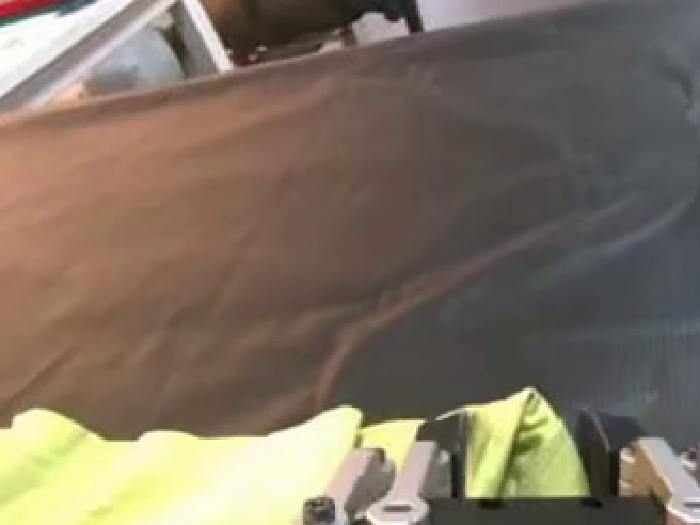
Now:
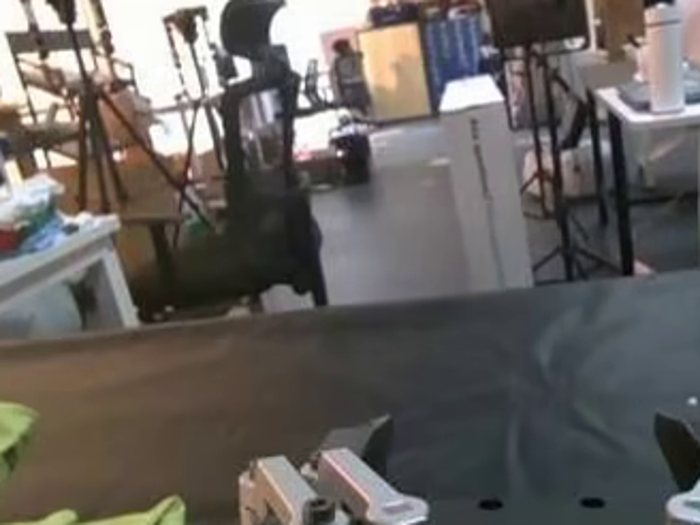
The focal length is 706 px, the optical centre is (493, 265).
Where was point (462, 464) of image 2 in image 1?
[645, 222]
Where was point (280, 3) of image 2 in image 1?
out of view
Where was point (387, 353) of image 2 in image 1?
[522, 81]
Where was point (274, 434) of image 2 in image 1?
[401, 191]
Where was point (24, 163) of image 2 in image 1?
out of view
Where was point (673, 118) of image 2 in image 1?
out of view
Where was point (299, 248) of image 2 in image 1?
out of view
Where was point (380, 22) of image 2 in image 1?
out of view
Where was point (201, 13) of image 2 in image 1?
out of view
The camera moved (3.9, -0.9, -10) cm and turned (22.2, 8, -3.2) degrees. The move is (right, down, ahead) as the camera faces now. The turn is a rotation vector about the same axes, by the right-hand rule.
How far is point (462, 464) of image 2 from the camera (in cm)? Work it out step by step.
Same point in image 1: (645, 222)
Lens distortion: small
Without the rotation = (645, 222) rotated by (-22.2, -8, 3.2) degrees = (543, 509)
Shift in x = 543 − 462 = 81 px
Pixels from centre = 543 − 493 = 50 px
Depth = (focal length × move right − pixels from centre × move ahead) / shift = (706 × 3.9 − 50 × (-10)) / 81 = (2753.4 − (-500)) / 81 = 3253.4 / 81 = 40.2 cm
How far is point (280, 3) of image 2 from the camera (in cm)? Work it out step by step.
Same point in image 1: out of view, so can't triangulate
Depth ≈ 200.0 cm
